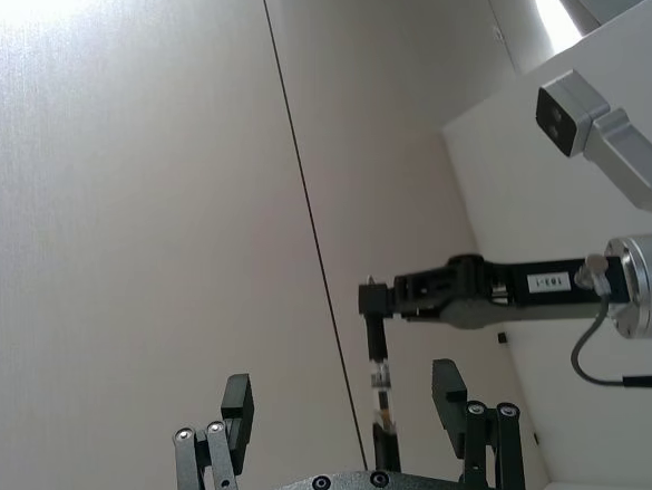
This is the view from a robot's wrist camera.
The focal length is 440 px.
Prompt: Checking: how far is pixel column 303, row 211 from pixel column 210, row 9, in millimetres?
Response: About 297 millimetres, straight-line.

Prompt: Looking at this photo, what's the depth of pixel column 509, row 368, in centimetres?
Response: Pixel column 509, row 368 sits about 77.1 centimetres away.

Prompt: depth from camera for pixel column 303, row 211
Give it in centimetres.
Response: That's 57.6 centimetres.

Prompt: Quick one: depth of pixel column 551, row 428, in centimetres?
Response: 70.7 centimetres, roughly.

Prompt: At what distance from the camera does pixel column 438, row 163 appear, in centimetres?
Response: I'd estimate 82.2 centimetres.

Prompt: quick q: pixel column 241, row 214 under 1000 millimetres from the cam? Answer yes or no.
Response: yes

